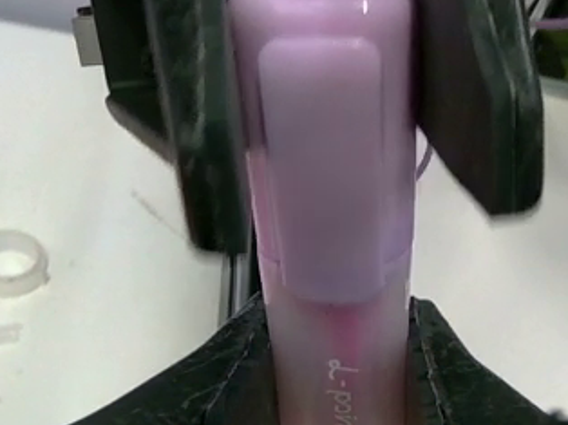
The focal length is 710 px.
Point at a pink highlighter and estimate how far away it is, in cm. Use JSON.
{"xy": [322, 29], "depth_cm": 8.4}
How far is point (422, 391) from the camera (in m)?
0.093
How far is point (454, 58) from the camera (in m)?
0.080
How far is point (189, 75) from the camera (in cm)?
7.0
